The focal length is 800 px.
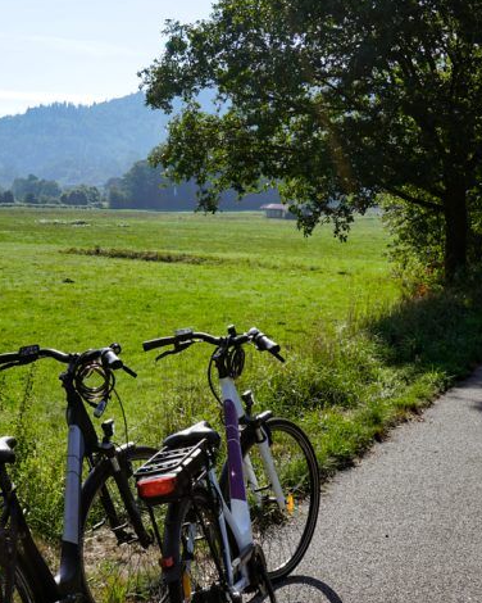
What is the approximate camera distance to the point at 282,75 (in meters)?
18.9

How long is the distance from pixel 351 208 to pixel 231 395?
1676 cm

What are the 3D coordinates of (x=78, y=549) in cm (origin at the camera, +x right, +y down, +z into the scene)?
(-75, 114, 356)

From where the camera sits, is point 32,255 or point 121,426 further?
point 32,255

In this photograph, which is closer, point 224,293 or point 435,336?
point 435,336

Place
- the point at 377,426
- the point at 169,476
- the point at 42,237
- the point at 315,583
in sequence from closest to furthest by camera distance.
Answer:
1. the point at 169,476
2. the point at 315,583
3. the point at 377,426
4. the point at 42,237

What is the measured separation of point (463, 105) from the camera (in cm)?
1847

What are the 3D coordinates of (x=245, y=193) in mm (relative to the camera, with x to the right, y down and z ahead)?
(88, -2971, 22534)

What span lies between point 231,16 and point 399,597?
17.5m

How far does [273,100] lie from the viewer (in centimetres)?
1977

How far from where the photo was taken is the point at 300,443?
5.25 m

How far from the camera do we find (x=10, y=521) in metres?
3.20

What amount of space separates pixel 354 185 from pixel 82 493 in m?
16.1

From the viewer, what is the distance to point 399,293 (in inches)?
736

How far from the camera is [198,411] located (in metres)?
8.01

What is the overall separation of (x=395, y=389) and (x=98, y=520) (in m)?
5.30

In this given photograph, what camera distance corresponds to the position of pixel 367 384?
32.5 ft

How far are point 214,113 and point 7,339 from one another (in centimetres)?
878

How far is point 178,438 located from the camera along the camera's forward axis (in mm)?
3739

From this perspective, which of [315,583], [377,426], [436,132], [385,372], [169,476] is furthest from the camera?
[436,132]

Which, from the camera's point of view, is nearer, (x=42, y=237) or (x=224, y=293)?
(x=224, y=293)

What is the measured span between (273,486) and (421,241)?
23.1 metres

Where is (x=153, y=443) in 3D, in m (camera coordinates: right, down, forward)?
(-0.81, 1.31, 7.27)
